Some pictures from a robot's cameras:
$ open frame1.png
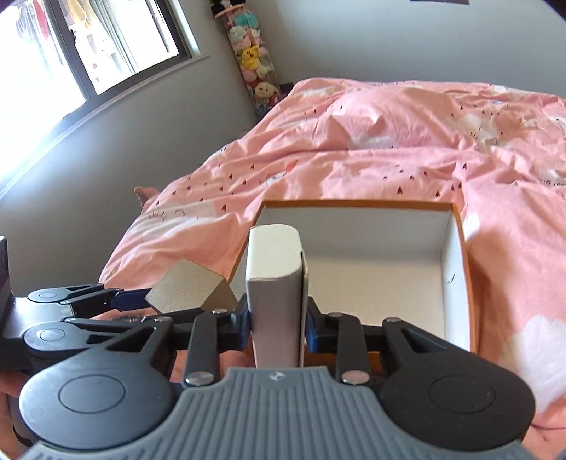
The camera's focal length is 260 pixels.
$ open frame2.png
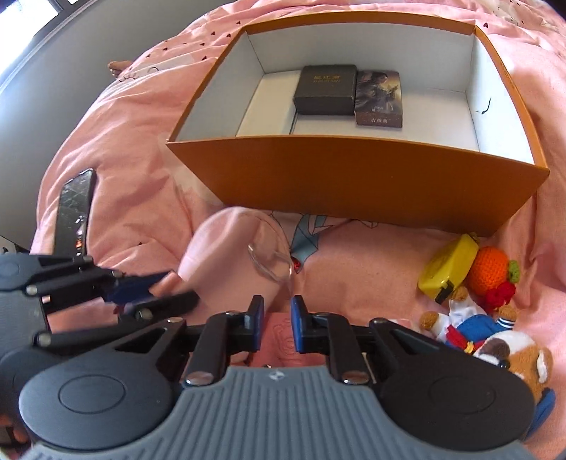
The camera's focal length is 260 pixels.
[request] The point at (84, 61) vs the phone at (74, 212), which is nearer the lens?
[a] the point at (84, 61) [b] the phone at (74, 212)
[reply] b
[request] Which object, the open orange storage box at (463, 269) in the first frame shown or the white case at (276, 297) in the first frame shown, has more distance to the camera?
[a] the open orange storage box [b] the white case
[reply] a
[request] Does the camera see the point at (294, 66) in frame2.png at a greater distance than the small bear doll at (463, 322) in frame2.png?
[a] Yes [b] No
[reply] a
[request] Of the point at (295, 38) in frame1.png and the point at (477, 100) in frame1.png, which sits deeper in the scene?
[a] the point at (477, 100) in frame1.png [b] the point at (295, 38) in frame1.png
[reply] b
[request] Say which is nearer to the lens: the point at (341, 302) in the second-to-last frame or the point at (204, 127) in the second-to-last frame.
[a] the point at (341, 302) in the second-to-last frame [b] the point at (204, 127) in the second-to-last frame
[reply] a
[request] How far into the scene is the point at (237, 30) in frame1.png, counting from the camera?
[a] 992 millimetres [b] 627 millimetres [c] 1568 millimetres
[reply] c
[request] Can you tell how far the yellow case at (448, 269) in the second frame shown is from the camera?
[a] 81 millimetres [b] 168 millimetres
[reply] b
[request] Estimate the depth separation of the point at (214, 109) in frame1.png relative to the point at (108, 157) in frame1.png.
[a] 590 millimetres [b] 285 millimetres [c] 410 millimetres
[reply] a
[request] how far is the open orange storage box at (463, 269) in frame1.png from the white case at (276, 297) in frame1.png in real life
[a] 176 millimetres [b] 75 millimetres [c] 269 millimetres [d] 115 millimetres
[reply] c
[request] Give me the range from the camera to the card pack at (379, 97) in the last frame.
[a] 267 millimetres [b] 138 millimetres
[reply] a
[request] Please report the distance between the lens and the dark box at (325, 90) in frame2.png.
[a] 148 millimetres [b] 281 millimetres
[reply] b
